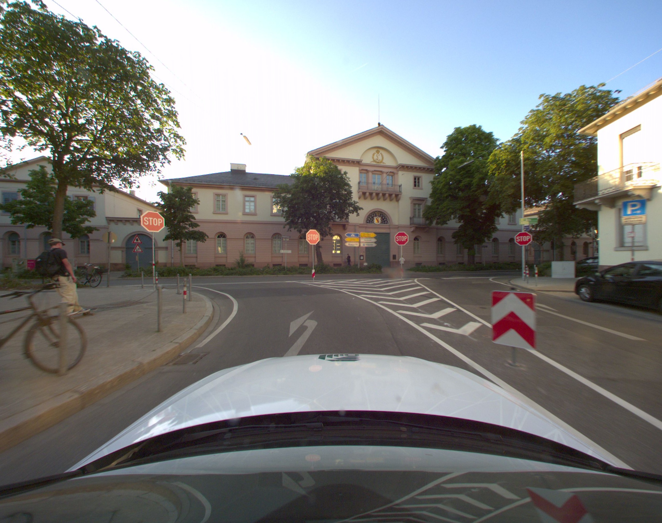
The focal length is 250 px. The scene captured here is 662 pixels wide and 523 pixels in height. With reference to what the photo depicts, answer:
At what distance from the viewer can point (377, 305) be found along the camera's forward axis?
782cm

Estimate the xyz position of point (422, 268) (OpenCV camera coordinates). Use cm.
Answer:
(946, 90, 2695)

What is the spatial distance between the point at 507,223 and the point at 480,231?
43.8 feet

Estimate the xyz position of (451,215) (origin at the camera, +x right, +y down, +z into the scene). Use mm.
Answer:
(13314, -4990, 28418)

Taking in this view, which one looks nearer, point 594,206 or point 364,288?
point 364,288

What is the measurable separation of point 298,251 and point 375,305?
2250 cm

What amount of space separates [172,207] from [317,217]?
1236 cm

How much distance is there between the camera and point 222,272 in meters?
22.0

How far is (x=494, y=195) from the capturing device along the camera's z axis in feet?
63.4

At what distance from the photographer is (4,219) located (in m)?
23.1

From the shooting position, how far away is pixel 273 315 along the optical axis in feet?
22.4

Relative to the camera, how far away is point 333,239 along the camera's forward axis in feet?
98.7

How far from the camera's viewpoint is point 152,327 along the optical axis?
4.97 metres

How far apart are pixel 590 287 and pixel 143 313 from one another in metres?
13.9

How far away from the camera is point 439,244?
34459mm

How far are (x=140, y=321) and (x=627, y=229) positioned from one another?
19804 millimetres

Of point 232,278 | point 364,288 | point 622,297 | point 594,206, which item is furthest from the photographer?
point 232,278

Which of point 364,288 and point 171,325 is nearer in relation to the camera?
point 171,325

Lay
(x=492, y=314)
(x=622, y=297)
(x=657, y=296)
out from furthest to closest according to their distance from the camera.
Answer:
(x=622, y=297), (x=657, y=296), (x=492, y=314)

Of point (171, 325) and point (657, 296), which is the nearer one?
point (171, 325)

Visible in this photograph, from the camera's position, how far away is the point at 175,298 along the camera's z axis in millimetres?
8171

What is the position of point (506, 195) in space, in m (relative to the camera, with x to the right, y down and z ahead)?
(12.32, -4.57, 17.86)

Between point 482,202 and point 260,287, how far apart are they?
23.4 meters
